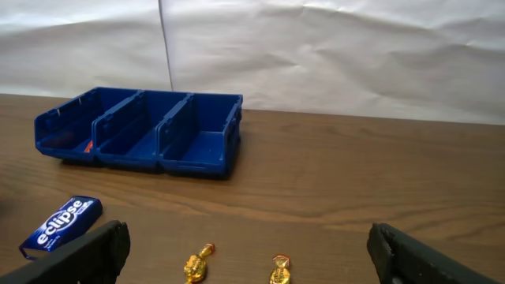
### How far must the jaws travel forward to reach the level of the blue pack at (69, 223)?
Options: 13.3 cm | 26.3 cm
13.3 cm

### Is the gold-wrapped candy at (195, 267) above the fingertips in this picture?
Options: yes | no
no

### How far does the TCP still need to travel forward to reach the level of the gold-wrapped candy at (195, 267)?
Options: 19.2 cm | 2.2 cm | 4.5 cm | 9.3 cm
9.3 cm

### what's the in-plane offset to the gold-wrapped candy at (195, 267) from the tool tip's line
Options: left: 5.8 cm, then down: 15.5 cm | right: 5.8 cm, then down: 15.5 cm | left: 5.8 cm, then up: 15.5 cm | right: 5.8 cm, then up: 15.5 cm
left: 5.8 cm, then down: 15.5 cm

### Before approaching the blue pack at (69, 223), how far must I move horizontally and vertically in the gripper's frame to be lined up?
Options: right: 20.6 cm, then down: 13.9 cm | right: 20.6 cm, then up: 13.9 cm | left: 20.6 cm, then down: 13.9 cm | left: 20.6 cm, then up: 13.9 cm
left: 20.6 cm, then down: 13.9 cm

